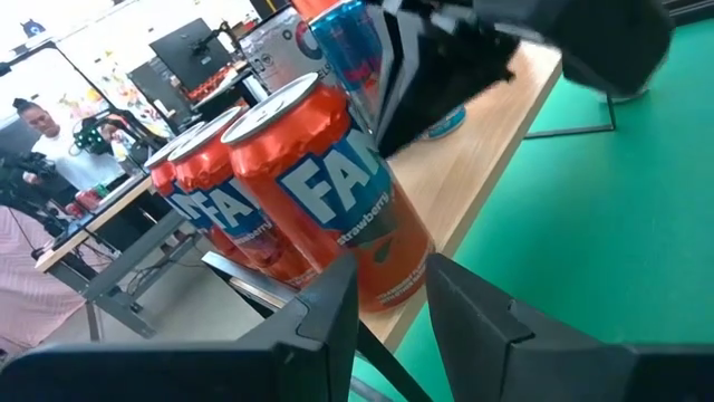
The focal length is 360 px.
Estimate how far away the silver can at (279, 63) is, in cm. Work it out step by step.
Real size: about 5.4 cm
Edge pixels: (259, 76), (316, 43)
Apparent size = sqrt((316 - 259)^2 + (76 - 43)^2) = 66 px
Distance from the camera = focal length * real size / apparent size = 360 * 5.4 / 66 = 29.5 cm
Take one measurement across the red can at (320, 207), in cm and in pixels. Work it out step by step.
Real size: about 5.9 cm
Edge pixels: (284, 231), (388, 165)
Apparent size = sqrt((388 - 284)^2 + (231 - 165)^2) = 123 px
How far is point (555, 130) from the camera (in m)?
0.487
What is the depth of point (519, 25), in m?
0.104
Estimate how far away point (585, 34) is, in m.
0.104
